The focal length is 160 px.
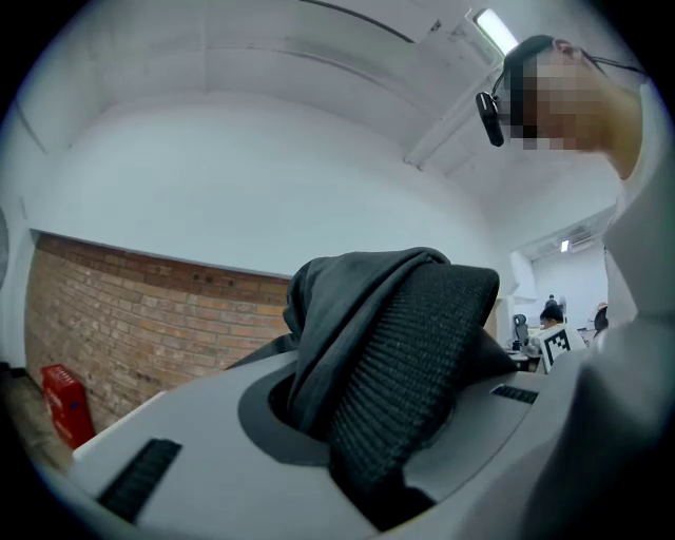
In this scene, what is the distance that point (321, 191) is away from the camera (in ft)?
2.94

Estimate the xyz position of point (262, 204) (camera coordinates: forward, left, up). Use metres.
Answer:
(0.743, 0.396, 0.340)

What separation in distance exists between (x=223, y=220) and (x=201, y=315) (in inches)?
18.65

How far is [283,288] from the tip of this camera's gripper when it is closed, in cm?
75.7

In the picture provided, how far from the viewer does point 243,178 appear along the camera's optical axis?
2.396ft

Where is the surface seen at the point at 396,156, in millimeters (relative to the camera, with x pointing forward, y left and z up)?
(1329, -564, 1117)

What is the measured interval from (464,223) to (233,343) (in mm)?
2371

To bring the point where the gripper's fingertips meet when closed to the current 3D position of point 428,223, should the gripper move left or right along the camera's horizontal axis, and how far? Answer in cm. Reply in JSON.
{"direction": "right", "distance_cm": 76.2}

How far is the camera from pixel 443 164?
158.9 cm

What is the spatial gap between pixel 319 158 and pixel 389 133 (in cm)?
103.4

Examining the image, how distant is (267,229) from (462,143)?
2.22 meters

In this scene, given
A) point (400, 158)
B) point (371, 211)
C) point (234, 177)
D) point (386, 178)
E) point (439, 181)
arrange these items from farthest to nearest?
point (439, 181) > point (400, 158) > point (386, 178) > point (371, 211) > point (234, 177)

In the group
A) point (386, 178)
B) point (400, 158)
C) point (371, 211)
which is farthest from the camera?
point (400, 158)

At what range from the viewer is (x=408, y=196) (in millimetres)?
1218

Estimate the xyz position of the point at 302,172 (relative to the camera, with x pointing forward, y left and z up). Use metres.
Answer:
(0.877, 0.225, 0.598)

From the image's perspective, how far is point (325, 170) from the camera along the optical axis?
37.35 inches

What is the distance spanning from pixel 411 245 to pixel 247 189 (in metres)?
1.10

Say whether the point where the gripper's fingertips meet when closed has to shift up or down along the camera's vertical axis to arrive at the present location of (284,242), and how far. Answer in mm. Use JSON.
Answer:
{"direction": "up", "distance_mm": 188}

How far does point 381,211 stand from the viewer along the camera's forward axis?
103.9 centimetres

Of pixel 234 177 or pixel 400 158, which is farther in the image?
pixel 400 158

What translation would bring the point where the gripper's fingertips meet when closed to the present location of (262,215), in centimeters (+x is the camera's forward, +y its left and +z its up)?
(62.2, 39.2, 32.5)

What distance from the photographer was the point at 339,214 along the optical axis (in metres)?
0.90

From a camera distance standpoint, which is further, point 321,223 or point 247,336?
point 321,223

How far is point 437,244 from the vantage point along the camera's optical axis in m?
1.21

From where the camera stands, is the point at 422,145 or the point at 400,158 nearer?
the point at 422,145

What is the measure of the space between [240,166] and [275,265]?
63.9 centimetres

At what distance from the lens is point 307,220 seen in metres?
0.82
